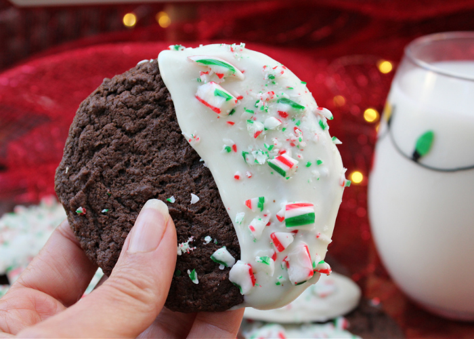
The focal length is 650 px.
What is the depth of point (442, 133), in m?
0.247
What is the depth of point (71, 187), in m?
0.199
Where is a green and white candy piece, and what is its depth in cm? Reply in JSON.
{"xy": [219, 66], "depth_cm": 19.1}
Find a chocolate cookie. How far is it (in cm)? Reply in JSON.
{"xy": [139, 172], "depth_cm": 19.7}
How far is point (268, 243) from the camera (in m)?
0.189
